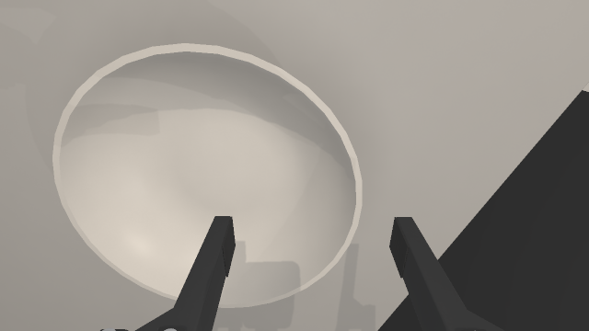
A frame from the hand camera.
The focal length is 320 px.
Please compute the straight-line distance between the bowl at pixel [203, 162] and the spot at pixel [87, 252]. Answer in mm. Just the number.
118
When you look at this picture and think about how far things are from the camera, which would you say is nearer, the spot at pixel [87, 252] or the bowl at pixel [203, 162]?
bowl at pixel [203, 162]
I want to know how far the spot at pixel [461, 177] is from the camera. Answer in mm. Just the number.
189
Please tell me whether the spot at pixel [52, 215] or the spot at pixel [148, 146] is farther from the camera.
spot at pixel [52, 215]
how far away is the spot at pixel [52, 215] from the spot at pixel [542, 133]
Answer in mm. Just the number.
302
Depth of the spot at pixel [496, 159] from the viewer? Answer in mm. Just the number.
183
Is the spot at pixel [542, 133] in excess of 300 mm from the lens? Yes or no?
No.
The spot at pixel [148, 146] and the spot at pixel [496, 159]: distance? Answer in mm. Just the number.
198
